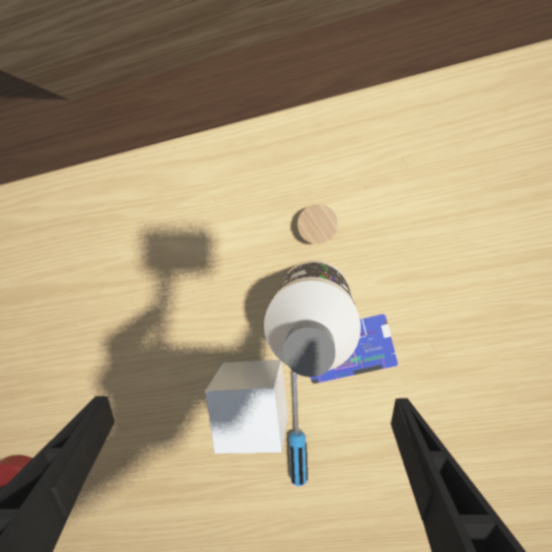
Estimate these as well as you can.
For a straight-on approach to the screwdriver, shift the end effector 2.8 centimeters to the right and 22.0 centimeters down.
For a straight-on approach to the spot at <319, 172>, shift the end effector 4.4 centimeters to the right and 2.8 centimeters up.
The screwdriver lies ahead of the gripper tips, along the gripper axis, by 15.8 centimeters.
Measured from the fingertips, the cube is 20.4 centimeters away.
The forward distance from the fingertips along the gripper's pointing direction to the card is 19.4 centimeters.
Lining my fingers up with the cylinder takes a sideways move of 4.1 centimeters to the right.
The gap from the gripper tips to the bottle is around 10.8 centimeters.
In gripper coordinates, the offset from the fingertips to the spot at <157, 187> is 10.9 centimeters to the left, 1.1 centimeters up and 26.0 centimeters forward.
